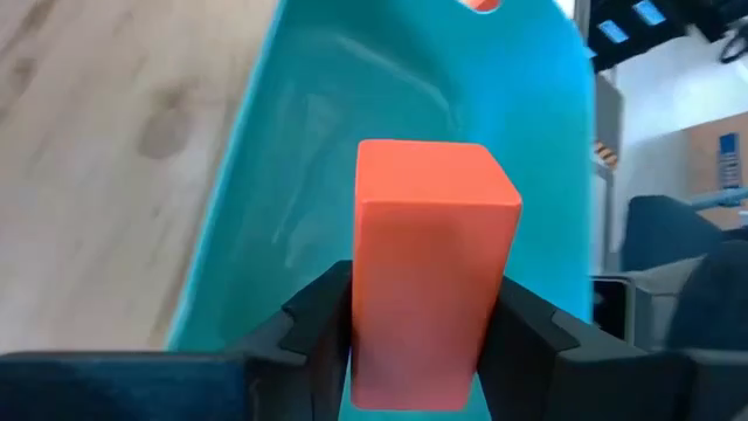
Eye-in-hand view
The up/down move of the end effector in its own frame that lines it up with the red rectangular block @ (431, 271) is 1.9 cm up.
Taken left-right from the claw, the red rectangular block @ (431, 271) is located 0.1 cm to the right.
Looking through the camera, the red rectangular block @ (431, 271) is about 7.5 cm away.
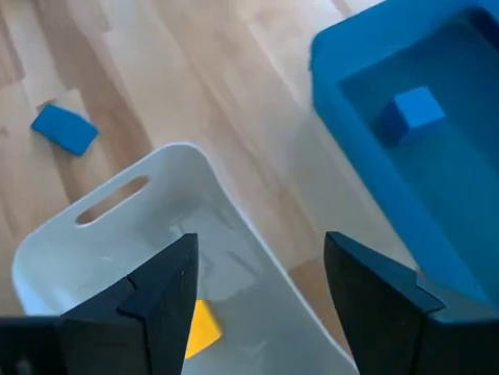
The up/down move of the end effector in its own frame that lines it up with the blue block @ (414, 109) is 2.1 cm up.
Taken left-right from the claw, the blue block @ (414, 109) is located 13.2 cm to the right.
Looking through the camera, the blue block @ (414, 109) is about 26.3 cm away.
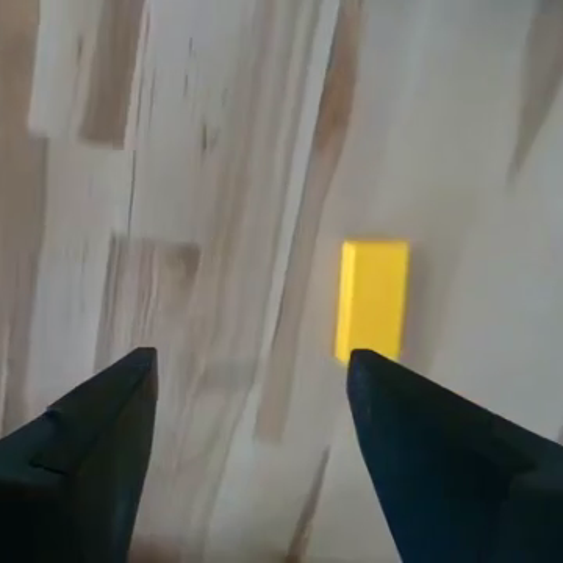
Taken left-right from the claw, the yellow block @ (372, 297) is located 6.6 cm to the right.
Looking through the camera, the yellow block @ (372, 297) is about 24.6 cm away.
